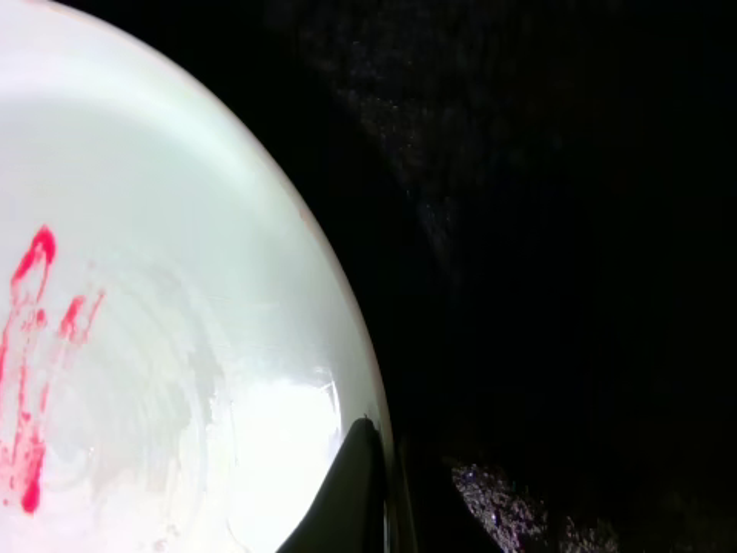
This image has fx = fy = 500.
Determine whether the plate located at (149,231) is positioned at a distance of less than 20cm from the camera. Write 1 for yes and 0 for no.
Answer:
1
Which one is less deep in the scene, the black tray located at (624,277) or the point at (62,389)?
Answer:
The black tray located at (624,277).
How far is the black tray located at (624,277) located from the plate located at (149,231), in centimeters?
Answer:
9.3cm.
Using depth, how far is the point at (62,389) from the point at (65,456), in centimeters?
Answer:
1.7cm.
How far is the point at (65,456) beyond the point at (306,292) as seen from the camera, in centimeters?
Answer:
2.0cm.
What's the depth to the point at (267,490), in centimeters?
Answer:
10.6cm.
